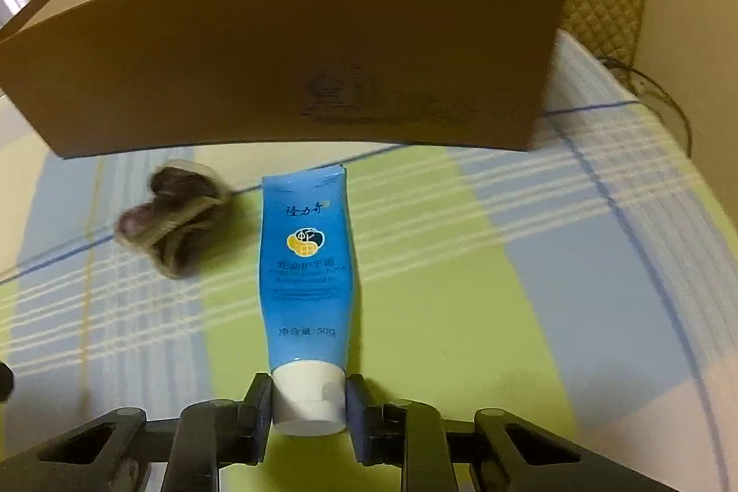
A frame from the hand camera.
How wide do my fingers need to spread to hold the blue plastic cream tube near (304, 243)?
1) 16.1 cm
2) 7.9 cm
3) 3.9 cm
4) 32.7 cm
3) 3.9 cm
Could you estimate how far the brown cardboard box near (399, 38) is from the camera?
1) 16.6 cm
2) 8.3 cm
1) 16.6 cm
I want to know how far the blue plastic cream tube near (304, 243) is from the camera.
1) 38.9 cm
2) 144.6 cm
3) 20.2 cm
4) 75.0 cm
3) 20.2 cm
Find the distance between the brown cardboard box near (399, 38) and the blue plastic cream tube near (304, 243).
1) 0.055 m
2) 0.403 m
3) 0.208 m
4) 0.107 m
4) 0.107 m
